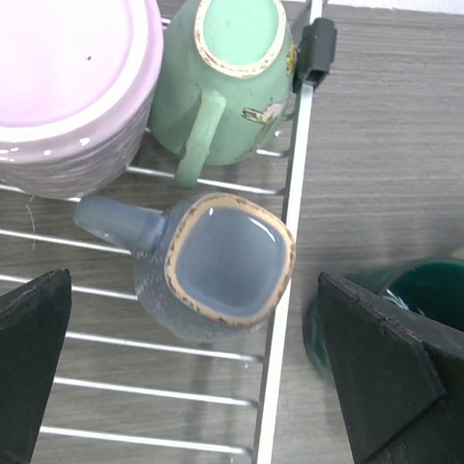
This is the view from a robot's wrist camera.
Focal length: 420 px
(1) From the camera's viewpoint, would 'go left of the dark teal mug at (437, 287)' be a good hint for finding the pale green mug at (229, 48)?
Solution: yes
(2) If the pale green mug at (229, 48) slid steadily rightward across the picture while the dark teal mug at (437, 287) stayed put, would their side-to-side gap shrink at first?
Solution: yes
